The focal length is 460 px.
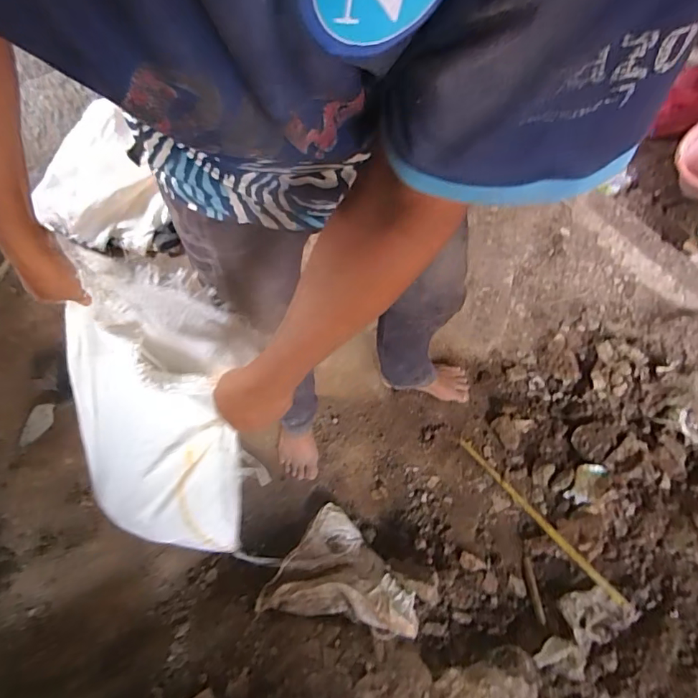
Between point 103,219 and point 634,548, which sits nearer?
point 634,548

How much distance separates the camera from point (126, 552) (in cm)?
96.9

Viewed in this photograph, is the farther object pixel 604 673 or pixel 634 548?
pixel 634 548

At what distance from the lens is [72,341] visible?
612 mm

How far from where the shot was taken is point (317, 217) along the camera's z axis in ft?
1.871

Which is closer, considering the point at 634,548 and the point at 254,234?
the point at 254,234

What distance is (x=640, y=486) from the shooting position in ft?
3.403

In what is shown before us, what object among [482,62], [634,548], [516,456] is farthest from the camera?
[516,456]

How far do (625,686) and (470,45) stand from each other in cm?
106.4

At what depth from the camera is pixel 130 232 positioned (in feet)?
4.591

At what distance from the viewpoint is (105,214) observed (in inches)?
53.83

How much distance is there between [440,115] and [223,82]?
117mm

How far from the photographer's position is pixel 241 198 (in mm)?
531

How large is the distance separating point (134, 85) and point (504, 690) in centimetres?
99.3

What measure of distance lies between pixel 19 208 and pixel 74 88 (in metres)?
1.169

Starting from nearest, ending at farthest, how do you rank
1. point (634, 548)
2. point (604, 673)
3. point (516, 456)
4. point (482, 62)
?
point (482, 62) → point (604, 673) → point (634, 548) → point (516, 456)

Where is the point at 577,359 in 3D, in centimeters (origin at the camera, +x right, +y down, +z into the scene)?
(55.8, 2.9, 121.6)

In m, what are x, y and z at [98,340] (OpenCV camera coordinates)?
(-0.361, -0.012, 0.618)

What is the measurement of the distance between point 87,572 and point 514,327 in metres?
1.223

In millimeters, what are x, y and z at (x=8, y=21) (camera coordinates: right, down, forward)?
(-164, -157, 208)

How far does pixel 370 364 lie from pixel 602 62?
1074 millimetres

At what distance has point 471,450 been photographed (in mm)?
1145

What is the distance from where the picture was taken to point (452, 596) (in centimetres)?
93.9
